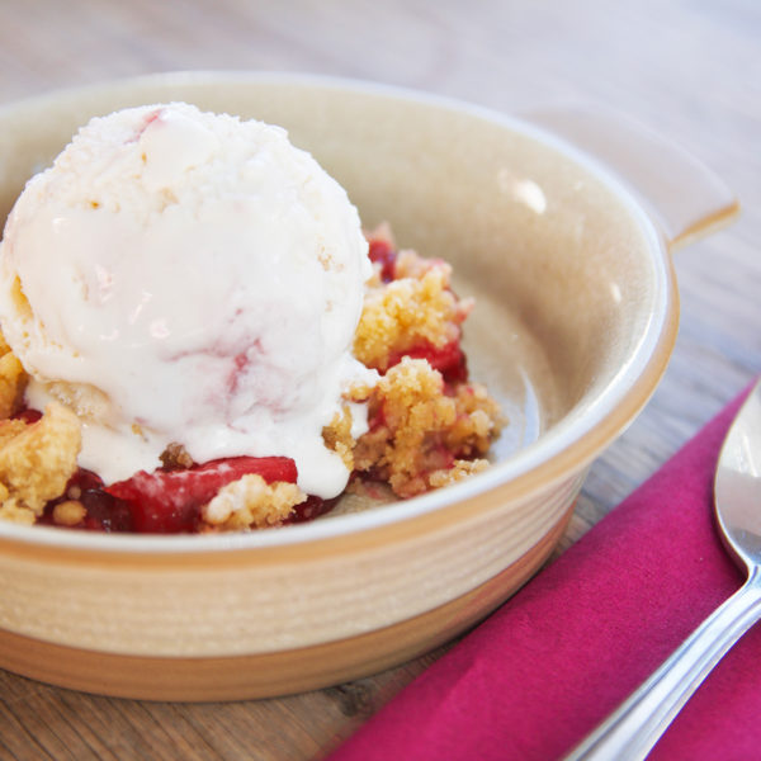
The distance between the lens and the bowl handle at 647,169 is 29.3 cm.
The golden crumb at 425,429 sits 24.5 cm from the camera.
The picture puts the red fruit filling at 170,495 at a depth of 22.1 cm.
